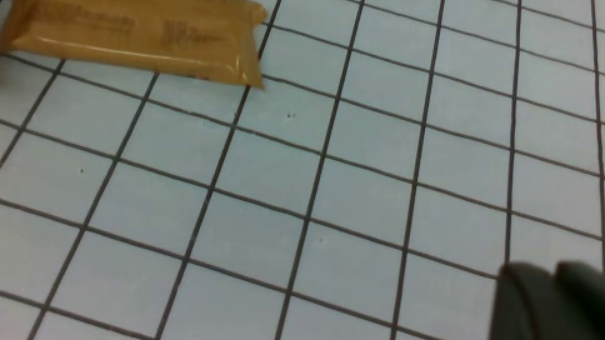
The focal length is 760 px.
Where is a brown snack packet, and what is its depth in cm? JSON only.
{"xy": [68, 16], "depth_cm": 39.3}
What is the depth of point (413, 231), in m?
0.36
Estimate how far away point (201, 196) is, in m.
0.36
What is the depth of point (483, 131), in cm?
41.0
